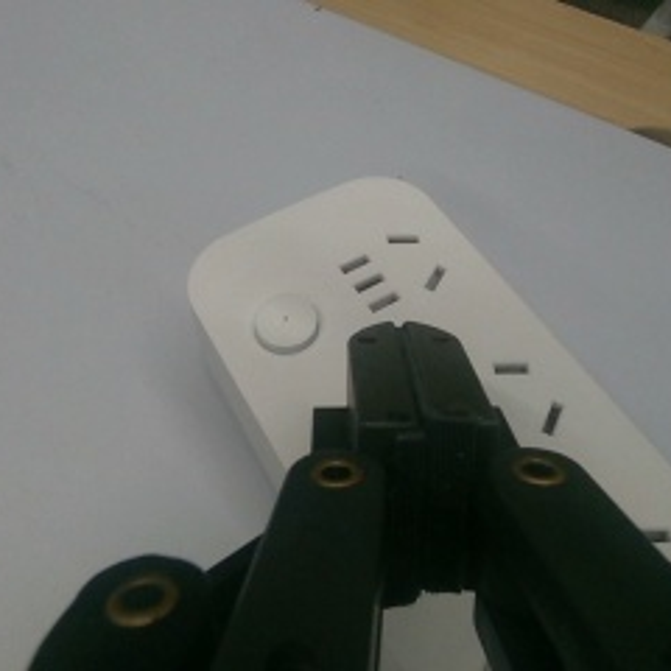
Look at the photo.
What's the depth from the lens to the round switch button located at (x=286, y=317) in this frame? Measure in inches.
5.3 inches

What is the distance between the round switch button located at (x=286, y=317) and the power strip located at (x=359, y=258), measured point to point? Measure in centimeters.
2.4 centimeters

